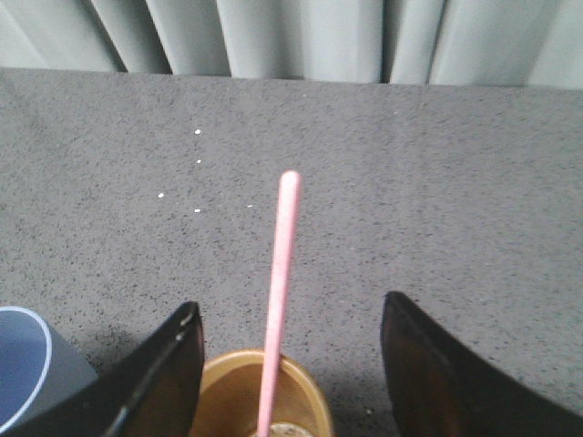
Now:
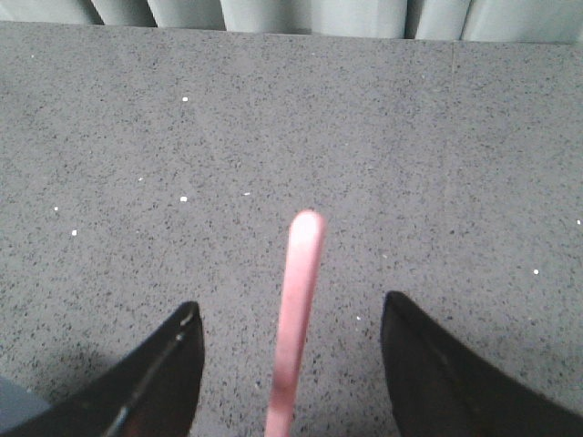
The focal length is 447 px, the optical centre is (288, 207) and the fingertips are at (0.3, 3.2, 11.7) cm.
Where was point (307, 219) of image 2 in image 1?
[289, 175]
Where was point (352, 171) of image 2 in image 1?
[338, 187]
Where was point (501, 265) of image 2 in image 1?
[459, 259]
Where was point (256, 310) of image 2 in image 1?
[258, 297]
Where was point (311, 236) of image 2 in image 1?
[292, 184]
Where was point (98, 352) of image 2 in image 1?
[127, 332]
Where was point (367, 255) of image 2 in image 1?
[349, 253]
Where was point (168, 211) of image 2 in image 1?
[184, 220]
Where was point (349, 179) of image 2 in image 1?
[335, 194]
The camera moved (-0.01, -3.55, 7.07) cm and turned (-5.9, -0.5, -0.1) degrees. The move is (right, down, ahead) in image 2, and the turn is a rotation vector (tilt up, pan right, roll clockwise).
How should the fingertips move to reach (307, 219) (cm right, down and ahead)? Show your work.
In image 1: (289, 175)
Lens distortion: small
Without the rotation = (289, 175) rotated by (5.9, 0.5, 0.1) degrees = (293, 128)
Disparity in y = 128 - 219 = -91 px
Pixels from centre = 128 - 207 = -79 px
Depth = (focal length * move down - pixels from centre * move ahead) / disparity = (447 * (-3.55) - (-79) * 7.07) / (-91) = (-1586.85 - (-558.53)) / (-91) = -1028.32 / (-91) = 11.3 cm
Right of the camera = (x - centre x) * depth / focal length = (307 - 288) * 11.3 / 447 = 0.5 cm
Down from the camera = (y - centre y) * depth / focal length = (219 - 207) * 11.3 / 447 = 0.3 cm
Offset = (right, down, depth) - fingertips = (0.5, 0.3, 11.3) - (0.3, 3.2, 11.7) = (0.2, -2.9, -0.4) cm
Between the fingers? no
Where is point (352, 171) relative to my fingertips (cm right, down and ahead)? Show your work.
In image 1: (338, 187)
Lens distortion: small
Without the rotation = (338, 187) rotated by (5.9, 0.5, 0.1) degrees = (343, 141)
Disparity in y = 141 - 171 = -30 px
Pixels from centre = 141 - 207 = -66 px
Depth = (focal length * move down - pixels from centre * move ahead) / disparity = (447 * (-3.55) - (-66) * 7.07) / (-30) = (-1586.85 - (-466.62)) / (-30) = -1120.23 / (-30) = 37.3 cm
Right of the camera = (x - centre x) * depth / focal length = (352 - 288) * 37.3 / 447 = 5.3 cm
Down from the camera = (y - centre y) * depth / focal length = (171 - 207) * 37.3 / 447 = -3.0 cm
Offset = (right, down, depth) - fingertips = (5.3, -3.0, 37.3) - (0.3, 3.2, 11.7) = (5.0, -6.2, 25.6) cm
Between the fingers? no
